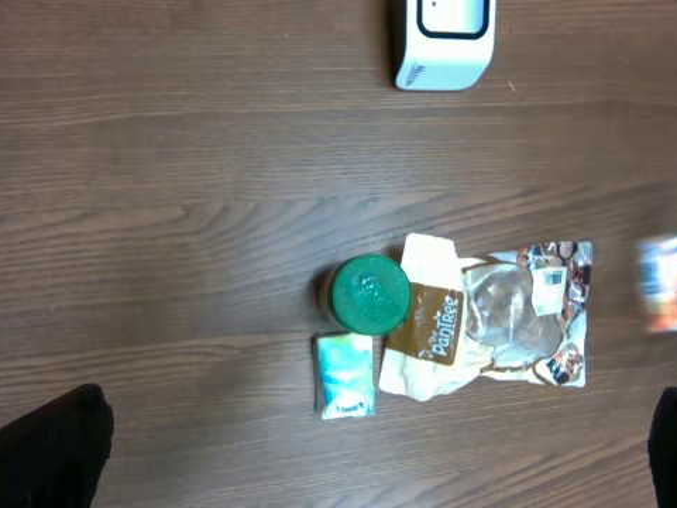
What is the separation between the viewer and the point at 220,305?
0.432 meters

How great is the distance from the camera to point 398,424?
0.449 metres

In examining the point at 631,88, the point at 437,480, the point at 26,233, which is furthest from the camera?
the point at 631,88

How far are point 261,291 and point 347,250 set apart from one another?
0.092 metres

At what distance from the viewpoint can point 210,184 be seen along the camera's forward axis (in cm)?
44.1

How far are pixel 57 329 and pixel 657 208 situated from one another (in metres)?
0.647

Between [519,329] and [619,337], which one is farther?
[619,337]

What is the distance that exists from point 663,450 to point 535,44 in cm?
53.8

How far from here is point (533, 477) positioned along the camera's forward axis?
46.7cm

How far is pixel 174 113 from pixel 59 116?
0.323 feet

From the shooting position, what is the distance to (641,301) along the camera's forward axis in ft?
1.667

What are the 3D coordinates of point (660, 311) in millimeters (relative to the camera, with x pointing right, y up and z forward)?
(374, -66, 510)

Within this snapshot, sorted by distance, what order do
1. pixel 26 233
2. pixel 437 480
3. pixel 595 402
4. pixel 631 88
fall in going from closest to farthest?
pixel 26 233
pixel 437 480
pixel 595 402
pixel 631 88

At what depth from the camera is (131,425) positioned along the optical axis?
41.0cm

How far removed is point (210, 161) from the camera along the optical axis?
17.43 inches

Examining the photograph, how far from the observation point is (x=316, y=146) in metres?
0.461

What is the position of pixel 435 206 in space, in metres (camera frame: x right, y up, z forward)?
(0.102, 0.050, 0.476)

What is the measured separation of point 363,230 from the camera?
1.512 feet

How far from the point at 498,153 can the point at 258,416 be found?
0.368m

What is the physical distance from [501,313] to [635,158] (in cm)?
27.0

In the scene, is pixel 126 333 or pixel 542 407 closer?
pixel 126 333

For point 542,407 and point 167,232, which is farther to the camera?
point 542,407

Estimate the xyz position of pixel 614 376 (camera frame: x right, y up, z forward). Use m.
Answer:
(0.308, -0.136, 0.494)
